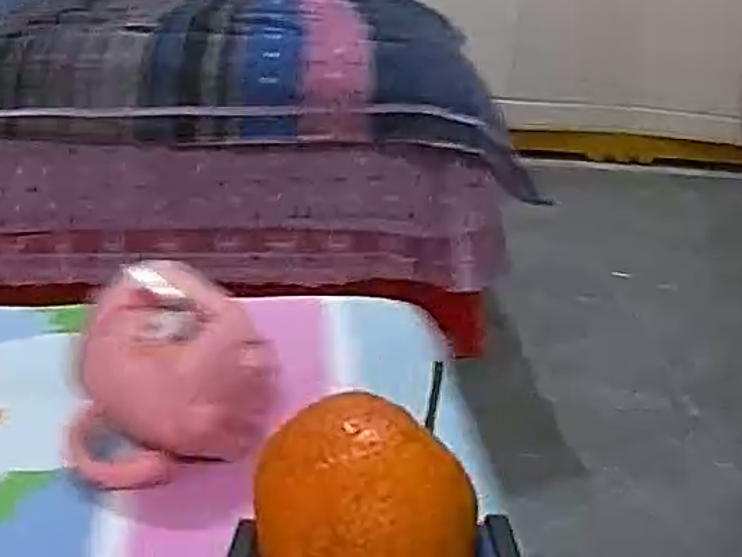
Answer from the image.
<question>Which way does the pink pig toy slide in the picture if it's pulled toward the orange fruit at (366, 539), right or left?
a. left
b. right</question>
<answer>b. right</answer>
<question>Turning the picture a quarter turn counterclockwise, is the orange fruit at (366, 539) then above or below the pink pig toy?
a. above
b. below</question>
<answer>a. above</answer>
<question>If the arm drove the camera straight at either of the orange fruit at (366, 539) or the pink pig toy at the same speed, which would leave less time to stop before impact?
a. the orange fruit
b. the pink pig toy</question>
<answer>a. the orange fruit</answer>
